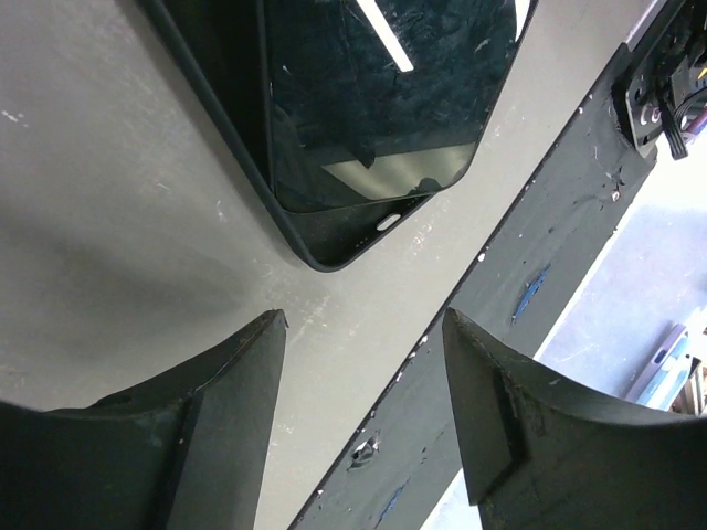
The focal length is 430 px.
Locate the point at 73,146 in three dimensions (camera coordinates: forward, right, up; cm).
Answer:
(10.7, -7.2, 3.0)

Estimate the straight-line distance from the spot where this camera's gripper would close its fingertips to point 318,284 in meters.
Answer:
0.03

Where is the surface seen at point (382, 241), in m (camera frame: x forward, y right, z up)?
(0.184, 0.010, 0.010)

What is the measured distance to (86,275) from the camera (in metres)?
0.12

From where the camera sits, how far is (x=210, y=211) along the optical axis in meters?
0.13

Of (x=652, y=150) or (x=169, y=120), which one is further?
(x=652, y=150)

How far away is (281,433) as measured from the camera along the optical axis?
0.19 metres

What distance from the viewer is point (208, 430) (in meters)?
0.08

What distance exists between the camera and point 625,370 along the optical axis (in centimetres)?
46.1

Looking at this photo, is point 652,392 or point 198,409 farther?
point 652,392

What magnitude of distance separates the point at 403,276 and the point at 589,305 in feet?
0.69

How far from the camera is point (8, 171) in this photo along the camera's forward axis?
0.331 ft

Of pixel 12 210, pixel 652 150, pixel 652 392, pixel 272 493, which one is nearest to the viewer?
pixel 12 210

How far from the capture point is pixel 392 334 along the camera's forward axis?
0.21 metres

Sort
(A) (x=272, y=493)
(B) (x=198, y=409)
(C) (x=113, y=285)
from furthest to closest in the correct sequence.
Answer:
(A) (x=272, y=493) > (C) (x=113, y=285) > (B) (x=198, y=409)

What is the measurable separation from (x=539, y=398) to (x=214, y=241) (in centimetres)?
10.5

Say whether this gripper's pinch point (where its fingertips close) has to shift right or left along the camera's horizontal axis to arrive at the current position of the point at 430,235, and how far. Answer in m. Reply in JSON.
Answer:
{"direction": "right", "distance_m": 0.032}

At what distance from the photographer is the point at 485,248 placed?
0.23 meters

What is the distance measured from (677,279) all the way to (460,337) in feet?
1.56

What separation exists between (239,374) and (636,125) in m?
0.29

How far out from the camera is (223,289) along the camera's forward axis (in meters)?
0.15

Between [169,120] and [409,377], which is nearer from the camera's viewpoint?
[169,120]

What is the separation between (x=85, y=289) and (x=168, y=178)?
39 millimetres

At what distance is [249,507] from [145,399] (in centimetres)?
4.9

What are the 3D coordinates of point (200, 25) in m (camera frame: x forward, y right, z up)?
(0.112, -0.042, 0.063)

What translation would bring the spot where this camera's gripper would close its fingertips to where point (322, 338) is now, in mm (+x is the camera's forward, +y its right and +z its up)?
(33, -17, -11)

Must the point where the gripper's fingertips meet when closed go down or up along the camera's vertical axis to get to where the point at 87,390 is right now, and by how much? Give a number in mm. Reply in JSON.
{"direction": "down", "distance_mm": 19}
